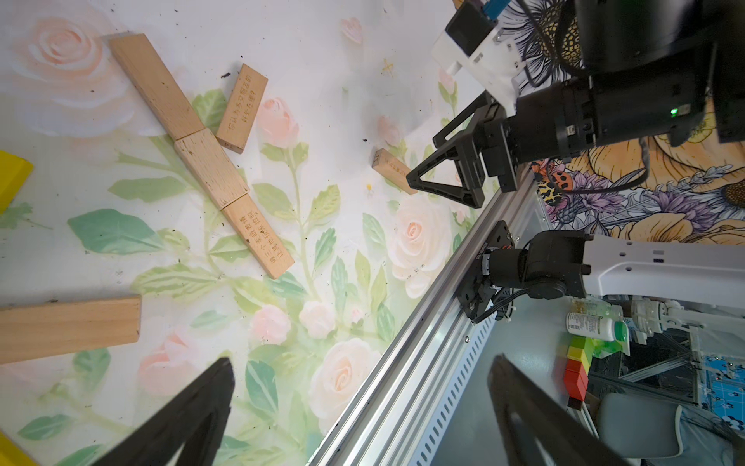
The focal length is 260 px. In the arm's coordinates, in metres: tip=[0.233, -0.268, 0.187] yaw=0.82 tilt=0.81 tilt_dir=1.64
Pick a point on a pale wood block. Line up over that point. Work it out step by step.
Pale wood block: at (244, 216)
Where the gripper would land: (250, 299)
Gap right in the picture ~ -0.010 m
Gap up in the picture ~ 0.071 m
Picture right, in the arm's axes = (cos(yaw), sin(yaw)) = (cos(0.82), sin(0.82)) = (0.682, 0.731)
Picture up, in the arm's axes = (-sin(yaw), cos(yaw)) = (-0.731, 0.682)
Move = gap right * picture right + gap up * picture up = -0.010 * (0.682, 0.731) + 0.071 * (-0.731, 0.682) = (-0.059, 0.041) m
Target = tip + move = (0.233, -0.268) + (-0.059, 0.041) = (0.174, -0.227) m
Length of the move = sqrt((-0.059)**2 + 0.041**2) = 0.072 m
Lined up already (within 0.02 m)? 0.072 >= 0.02, so no
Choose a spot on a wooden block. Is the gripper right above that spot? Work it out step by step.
Wooden block: at (239, 117)
Where the gripper would land: (250, 299)
Gap right in the picture ~ -0.017 m
Gap up in the picture ~ 0.156 m
Picture right, in the arm's axes = (cos(yaw), sin(yaw)) = (cos(0.82), sin(0.82)) = (0.682, 0.731)
Picture up, in the arm's axes = (-sin(yaw), cos(yaw)) = (-0.731, 0.682)
Move = gap right * picture right + gap up * picture up = -0.017 * (0.682, 0.731) + 0.156 * (-0.731, 0.682) = (-0.126, 0.094) m
Target = tip + move = (0.233, -0.268) + (-0.126, 0.094) = (0.107, -0.174) m
Length of the move = sqrt((-0.126)**2 + 0.094**2) = 0.157 m
Lined up (within 0.02 m)? 0.157 >= 0.02, so no
